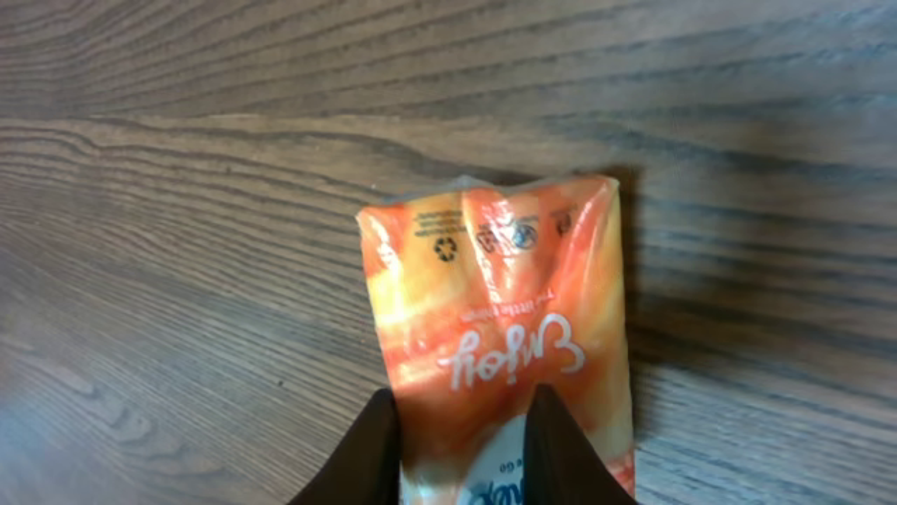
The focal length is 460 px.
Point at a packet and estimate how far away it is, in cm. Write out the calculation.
Location: (494, 260)
Opposite edges: (382, 347), (624, 332)
Apparent span = sqrt((624 - 382)**2 + (347 - 332)**2) = 242 px
Actual span ~ 5.1 cm
Distance from the camera = focal length * actual span / apparent span = 460 * 5.1 / 242 = 9.7 cm
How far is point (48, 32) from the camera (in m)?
0.23
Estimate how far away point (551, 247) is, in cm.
9.0
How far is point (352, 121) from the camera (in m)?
0.14
